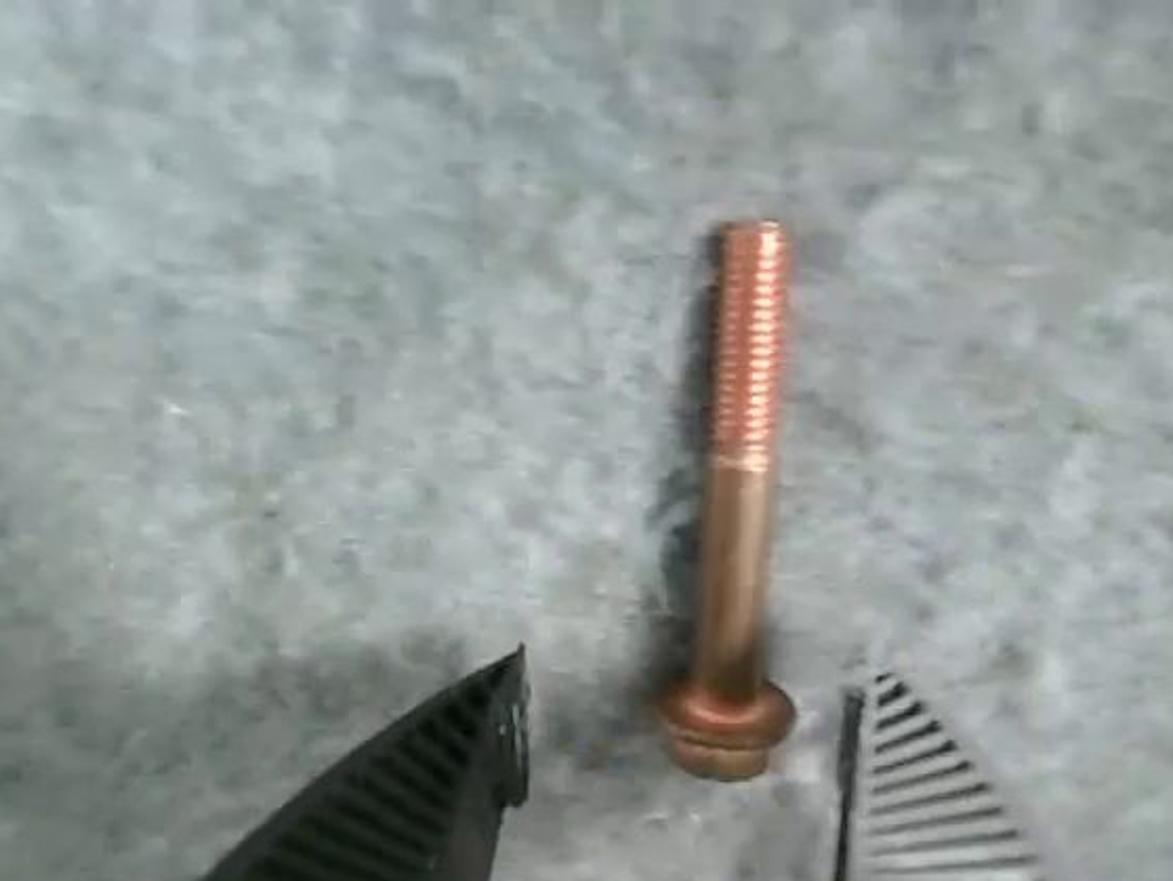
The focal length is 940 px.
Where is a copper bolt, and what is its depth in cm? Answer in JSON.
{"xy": [736, 484], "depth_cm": 12.5}
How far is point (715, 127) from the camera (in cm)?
11.3
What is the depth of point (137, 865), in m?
0.168
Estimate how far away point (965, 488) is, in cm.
12.7
